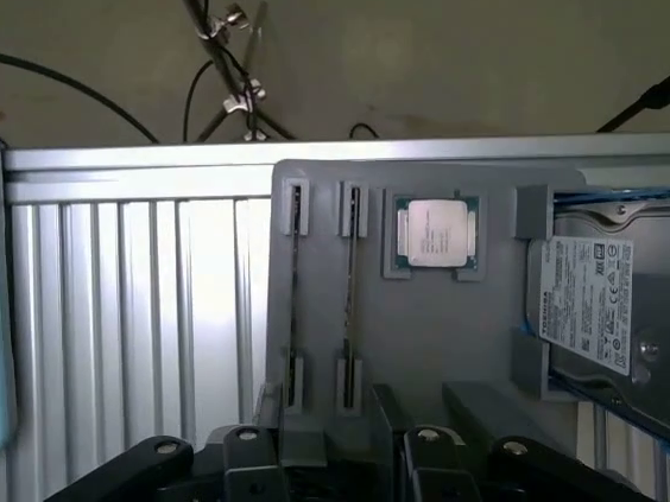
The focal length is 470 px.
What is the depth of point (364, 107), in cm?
116.5
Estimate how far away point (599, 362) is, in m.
0.227
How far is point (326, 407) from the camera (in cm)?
30.4
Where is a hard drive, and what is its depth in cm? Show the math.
Position in the image: (600, 277)
Endpoints: (598, 203), (598, 401)
Size in pixels = 401 - 203 = 198 px
Real size ≈ 10.0 cm
Distance = focal length * real size / size in pixels = 470 * 10.0 / 198 = 23.7 cm
